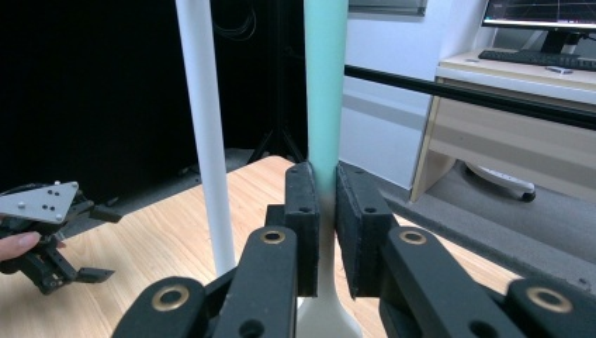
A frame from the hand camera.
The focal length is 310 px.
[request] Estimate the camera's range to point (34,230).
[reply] Roughly 0.35 metres.
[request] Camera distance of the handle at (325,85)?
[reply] Maybe 0.08 metres.
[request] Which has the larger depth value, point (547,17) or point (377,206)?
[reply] That's point (547,17).
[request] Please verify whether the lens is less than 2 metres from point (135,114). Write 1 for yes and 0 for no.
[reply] 1
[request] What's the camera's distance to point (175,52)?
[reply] Somewhere near 1.45 metres.
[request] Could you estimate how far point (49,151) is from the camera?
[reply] It's 1.22 metres away.
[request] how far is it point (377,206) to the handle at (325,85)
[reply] Estimated: 0.04 metres.
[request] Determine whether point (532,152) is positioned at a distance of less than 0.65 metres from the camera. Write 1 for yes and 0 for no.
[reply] 0
